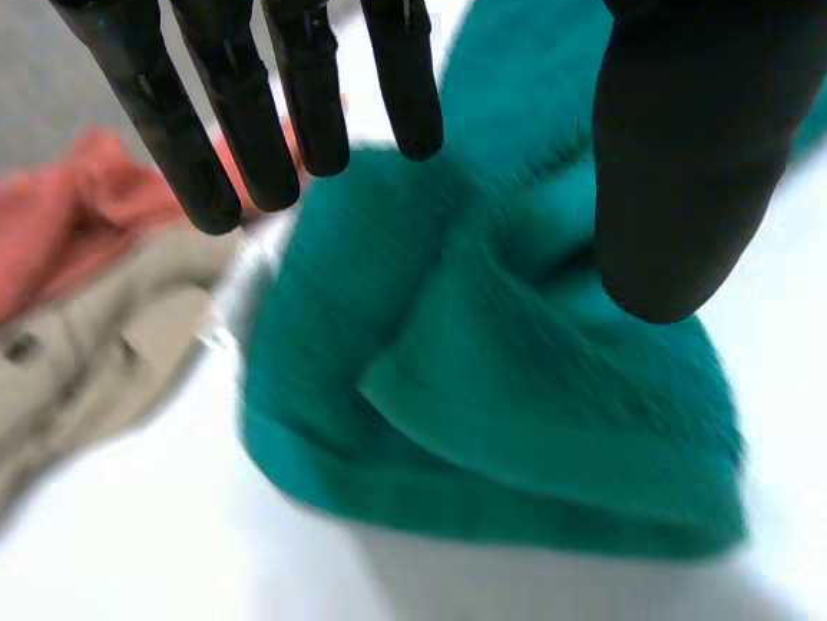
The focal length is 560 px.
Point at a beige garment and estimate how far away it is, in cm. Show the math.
Pixel: (91, 362)
Opposite edges: (30, 313), (117, 431)
Size in pixels = sqrt((117 - 30)^2 + (431 - 313)^2) = 147 px
Actual size ≈ 7.2 cm
Distance = focal length * actual size / size in pixels = 560 * 7.2 / 147 = 27.4 cm
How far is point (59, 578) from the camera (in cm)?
22.9
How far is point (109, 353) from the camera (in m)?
0.285
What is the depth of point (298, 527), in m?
0.190
